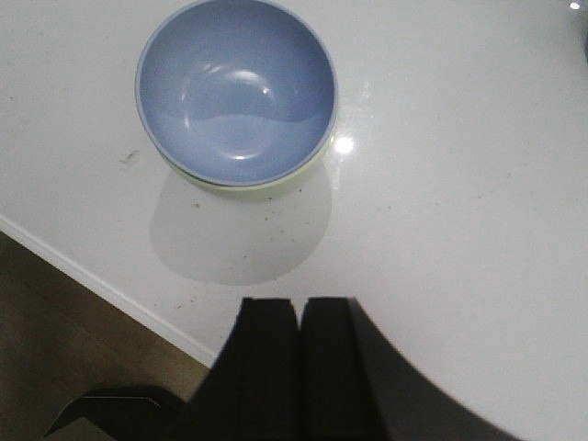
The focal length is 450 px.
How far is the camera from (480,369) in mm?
298

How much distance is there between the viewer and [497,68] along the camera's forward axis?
1.308 ft

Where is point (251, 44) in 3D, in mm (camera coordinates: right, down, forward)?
(-30, -126, 347)

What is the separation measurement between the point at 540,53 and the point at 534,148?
101 mm

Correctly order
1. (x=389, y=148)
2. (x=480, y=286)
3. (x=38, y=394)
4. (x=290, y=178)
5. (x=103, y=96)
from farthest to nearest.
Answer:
(x=38, y=394) > (x=103, y=96) > (x=389, y=148) > (x=480, y=286) > (x=290, y=178)

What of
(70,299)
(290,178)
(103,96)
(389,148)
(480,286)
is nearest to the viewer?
(290,178)

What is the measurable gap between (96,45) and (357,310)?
16.37 inches

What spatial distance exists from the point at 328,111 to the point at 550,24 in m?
0.25

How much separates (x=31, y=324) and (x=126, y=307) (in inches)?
33.43

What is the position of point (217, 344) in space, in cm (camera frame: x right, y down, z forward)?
(-5.0, 9.2, 31.0)

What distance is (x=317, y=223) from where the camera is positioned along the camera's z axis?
0.34 meters

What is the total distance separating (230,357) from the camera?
9.0 cm

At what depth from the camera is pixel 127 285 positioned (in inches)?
13.00

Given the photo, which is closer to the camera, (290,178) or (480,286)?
(290,178)

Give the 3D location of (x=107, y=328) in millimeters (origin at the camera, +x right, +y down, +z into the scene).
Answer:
(-405, 261, 1003)

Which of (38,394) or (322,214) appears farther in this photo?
(38,394)

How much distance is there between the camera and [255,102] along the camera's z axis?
36.5cm

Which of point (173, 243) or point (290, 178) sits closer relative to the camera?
point (290, 178)

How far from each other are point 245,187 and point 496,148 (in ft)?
0.69

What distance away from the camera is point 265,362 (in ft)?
0.29

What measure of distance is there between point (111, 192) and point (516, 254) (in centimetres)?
31.1

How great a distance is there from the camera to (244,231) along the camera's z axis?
1.128 feet

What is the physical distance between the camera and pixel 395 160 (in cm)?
36.4
